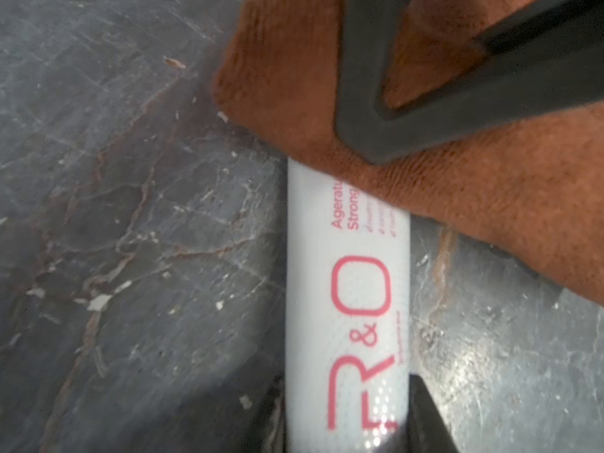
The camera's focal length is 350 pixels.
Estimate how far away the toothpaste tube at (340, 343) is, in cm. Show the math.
Actual size ≈ 3.0 cm
Endpoints: (285, 343), (408, 344)
Apparent size = √((408 − 285)² + (344 − 343)²) = 123 px
Distance from the camera = focal length × actual size / apparent size = 350 × 3.0 / 123 = 8.5 cm
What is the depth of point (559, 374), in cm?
11.6
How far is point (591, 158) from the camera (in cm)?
8.3
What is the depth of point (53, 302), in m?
0.09
